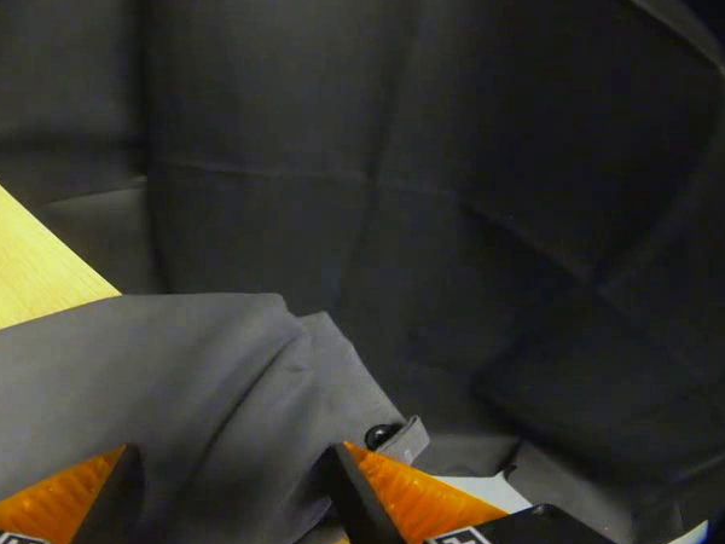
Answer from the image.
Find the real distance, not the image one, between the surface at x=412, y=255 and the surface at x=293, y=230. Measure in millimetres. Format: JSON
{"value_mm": 170}
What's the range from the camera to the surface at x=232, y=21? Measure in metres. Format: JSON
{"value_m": 0.297}
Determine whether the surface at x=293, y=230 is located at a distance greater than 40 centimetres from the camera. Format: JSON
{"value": true}
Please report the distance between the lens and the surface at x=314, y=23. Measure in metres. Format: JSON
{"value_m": 0.316}
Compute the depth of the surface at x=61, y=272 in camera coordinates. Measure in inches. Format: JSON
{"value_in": 7.3}
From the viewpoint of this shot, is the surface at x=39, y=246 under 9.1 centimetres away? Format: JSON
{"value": false}
